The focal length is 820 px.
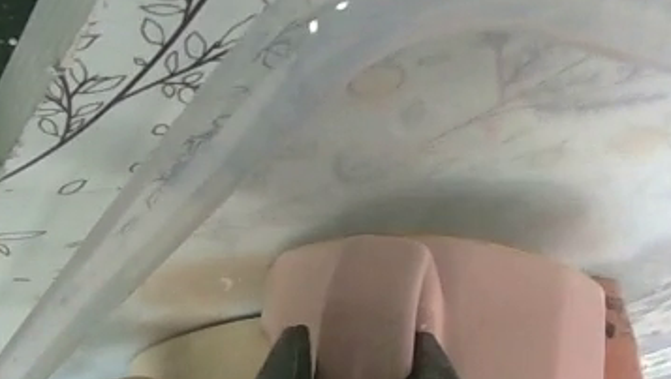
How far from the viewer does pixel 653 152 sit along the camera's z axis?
177 mm

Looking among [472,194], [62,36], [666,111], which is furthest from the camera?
[472,194]

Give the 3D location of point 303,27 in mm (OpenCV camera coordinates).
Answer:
(-4, -22, 114)

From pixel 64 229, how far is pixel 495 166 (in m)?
0.089

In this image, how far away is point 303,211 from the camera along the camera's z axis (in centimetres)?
17.6

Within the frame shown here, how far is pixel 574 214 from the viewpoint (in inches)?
8.21

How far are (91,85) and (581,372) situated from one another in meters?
0.119

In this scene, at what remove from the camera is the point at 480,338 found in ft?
0.538

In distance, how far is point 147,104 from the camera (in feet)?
0.416

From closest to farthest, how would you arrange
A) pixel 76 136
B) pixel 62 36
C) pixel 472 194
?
1. pixel 62 36
2. pixel 76 136
3. pixel 472 194

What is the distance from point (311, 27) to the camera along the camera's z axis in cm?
11.4

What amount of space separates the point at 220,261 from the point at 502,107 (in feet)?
0.270

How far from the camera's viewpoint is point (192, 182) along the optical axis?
0.502ft

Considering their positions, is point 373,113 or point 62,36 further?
point 373,113

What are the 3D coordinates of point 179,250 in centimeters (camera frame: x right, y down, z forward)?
(-3.5, 1.4, 18.3)

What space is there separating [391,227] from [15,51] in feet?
0.312

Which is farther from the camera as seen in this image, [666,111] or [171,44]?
[666,111]

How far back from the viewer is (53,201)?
15.2 cm

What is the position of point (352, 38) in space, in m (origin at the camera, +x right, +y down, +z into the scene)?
(0.003, -0.022, 0.119)

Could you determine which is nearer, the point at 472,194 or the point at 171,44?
the point at 171,44

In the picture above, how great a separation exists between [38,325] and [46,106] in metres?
0.104

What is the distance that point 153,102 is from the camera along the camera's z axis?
0.126 meters

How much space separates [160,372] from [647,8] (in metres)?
0.171
